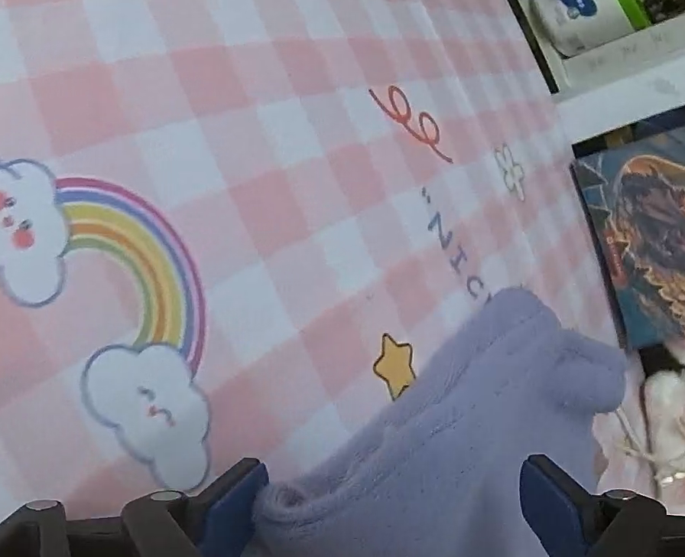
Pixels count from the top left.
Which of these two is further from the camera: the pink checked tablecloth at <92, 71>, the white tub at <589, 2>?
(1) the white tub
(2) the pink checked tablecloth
(1)
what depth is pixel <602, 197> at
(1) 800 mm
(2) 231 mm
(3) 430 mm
(3)
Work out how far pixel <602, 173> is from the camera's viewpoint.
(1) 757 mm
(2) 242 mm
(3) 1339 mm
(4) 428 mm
(4)
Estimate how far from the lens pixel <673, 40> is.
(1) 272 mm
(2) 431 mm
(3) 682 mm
(2)
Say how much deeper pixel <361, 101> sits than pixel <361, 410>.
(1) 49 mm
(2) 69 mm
(1)
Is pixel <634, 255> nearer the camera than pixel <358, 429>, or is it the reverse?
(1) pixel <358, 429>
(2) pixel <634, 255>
(1)
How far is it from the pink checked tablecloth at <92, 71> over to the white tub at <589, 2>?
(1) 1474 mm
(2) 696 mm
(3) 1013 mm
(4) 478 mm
(4)
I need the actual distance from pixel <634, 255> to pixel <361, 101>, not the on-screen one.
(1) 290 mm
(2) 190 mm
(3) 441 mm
(1)
